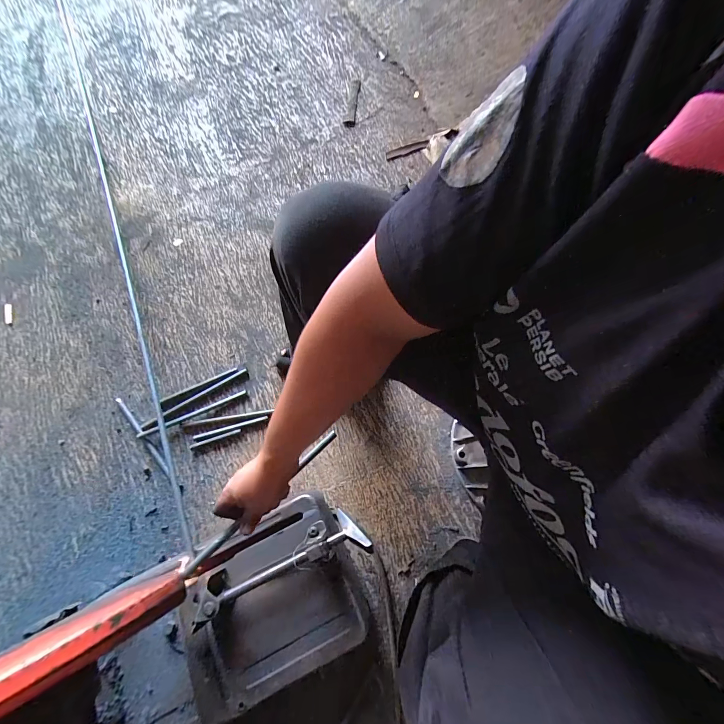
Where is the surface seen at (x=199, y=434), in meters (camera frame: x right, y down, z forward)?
(-0.356, 0.159, 0.711)

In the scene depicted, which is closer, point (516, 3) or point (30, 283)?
point (30, 283)

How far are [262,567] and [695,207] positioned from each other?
0.668m

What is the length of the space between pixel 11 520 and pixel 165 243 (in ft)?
2.355

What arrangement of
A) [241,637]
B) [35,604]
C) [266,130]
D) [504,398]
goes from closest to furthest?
[504,398] < [241,637] < [35,604] < [266,130]

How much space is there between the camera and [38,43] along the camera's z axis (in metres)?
1.221

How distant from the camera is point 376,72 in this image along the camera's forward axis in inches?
43.63

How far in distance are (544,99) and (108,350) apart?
3.140 ft

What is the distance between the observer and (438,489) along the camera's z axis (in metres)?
0.668

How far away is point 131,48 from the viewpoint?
121.4 centimetres

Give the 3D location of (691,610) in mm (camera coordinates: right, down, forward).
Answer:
(133, 100, 131)

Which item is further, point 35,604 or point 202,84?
point 202,84

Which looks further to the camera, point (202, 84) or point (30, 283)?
point (202, 84)

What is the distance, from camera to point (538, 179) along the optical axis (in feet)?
0.477

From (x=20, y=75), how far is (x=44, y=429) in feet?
4.460

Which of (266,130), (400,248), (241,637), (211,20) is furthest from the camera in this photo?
(211,20)

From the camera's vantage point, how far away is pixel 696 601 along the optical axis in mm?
129

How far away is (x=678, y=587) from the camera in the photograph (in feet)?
0.444

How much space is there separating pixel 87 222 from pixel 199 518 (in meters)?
0.878

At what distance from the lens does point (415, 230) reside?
203mm

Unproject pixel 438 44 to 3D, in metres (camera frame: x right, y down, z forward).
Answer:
(0.249, -1.028, 1.049)

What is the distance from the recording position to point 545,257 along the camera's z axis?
158 millimetres

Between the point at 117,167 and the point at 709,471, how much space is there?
4.564 ft
